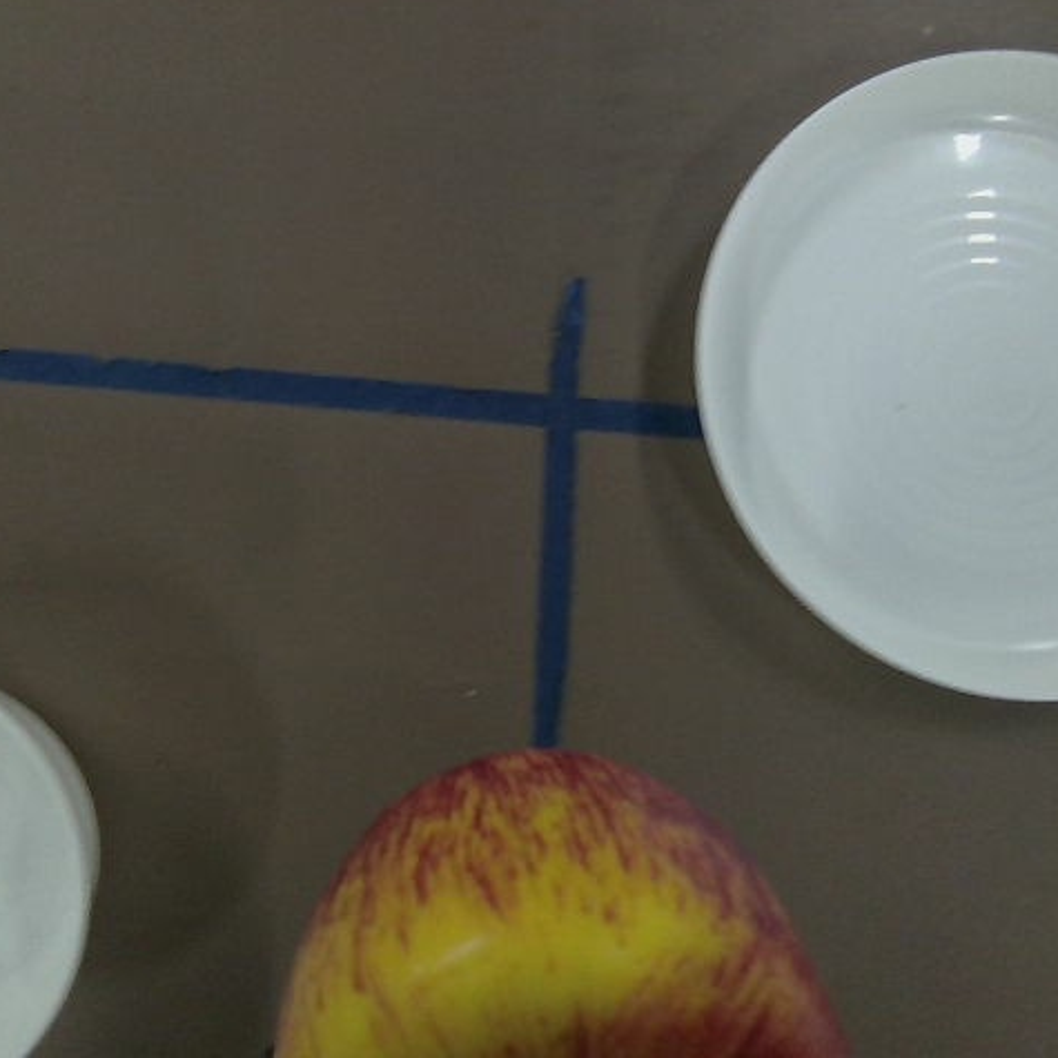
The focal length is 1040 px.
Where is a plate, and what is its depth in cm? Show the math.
Position in the image: (941, 335)
Opposite edges: (939, 59), (939, 682)
Span in pixels = 682 - 59 = 623 px
Real span ≈ 17.8 cm
Distance = focal length * real span / span in pixels = 1040 * 17.8 / 623 = 29.7 cm
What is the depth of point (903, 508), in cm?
30.4
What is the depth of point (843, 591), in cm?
30.1
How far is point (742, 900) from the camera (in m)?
0.137
